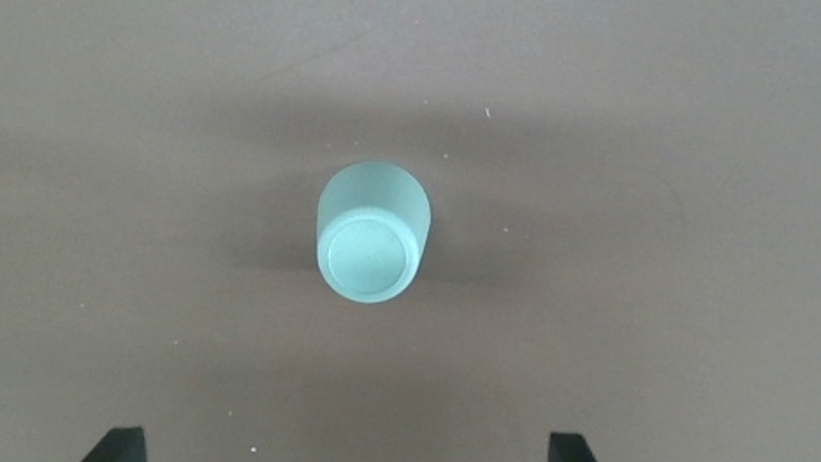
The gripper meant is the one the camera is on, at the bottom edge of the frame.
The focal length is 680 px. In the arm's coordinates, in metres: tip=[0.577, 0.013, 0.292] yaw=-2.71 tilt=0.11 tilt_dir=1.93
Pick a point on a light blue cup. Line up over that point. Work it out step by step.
Light blue cup: at (373, 208)
Spot straight below the gripper: (379, 223)
Offset right in the image ≈ -0.003 m
Offset up in the image ≈ 0.008 m
Image right, in the arm's axes = (cos(yaw), sin(yaw)) = (cos(-2.71), sin(-2.71)) = (-0.908, -0.418)
Image up, in the arm's axes = (-sin(yaw), cos(yaw)) = (0.418, -0.908)
Move = offset right * image right + offset up * image up = -0.003 * (-0.908, -0.418) + 0.008 * (0.418, -0.908) = (0.006, -0.006) m
Goal = tip + move = (0.577, 0.013) + (0.006, -0.006) = (0.583, 0.007) m
Length of the move = sqrt(0.006^2 + (-0.006)^2) = 0.008 m
Already lined up (within 0.02 m)? 0.008 < 0.02, so yes
